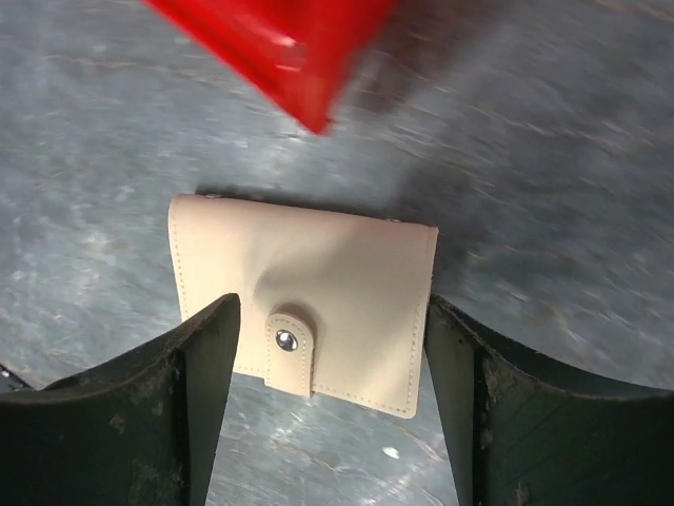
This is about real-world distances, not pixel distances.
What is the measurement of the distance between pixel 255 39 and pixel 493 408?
102mm

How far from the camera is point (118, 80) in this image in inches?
6.52

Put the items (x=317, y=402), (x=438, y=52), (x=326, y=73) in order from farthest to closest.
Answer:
1. (x=317, y=402)
2. (x=438, y=52)
3. (x=326, y=73)

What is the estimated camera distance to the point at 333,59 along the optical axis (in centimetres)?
8.4

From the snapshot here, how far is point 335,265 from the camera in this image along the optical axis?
146mm

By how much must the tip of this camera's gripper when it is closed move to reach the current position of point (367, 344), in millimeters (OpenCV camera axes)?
(14, 15, 3)

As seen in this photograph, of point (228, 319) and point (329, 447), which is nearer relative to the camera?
point (228, 319)

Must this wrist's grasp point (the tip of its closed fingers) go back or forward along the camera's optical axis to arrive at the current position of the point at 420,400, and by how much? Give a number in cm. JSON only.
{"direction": "forward", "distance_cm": 3.2}

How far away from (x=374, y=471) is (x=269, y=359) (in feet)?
0.299

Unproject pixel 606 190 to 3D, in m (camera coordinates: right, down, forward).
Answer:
(0.086, -0.020, 0.129)

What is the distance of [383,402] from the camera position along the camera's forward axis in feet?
0.522

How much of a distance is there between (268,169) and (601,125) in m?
0.113

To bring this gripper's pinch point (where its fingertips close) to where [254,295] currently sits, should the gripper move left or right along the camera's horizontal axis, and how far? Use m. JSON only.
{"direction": "left", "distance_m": 0.029}

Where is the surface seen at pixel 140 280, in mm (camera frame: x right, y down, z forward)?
(-97, 13, 204)

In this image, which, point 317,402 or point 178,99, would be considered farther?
point 317,402

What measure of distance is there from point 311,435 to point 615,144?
0.181m

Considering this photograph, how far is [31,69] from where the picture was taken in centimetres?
17.6

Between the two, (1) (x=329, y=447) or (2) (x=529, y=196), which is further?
(1) (x=329, y=447)

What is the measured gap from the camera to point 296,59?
0.097m

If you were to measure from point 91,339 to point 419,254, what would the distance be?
200mm

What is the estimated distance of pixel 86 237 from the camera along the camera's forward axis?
0.671ft

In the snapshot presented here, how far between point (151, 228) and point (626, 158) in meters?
0.186

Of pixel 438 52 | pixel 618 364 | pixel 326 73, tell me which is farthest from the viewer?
pixel 618 364

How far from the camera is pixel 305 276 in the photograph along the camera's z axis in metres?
0.151

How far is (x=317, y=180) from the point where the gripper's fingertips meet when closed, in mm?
46

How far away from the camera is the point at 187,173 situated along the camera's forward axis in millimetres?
172

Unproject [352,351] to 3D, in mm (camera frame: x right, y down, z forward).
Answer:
(6, 36, 155)
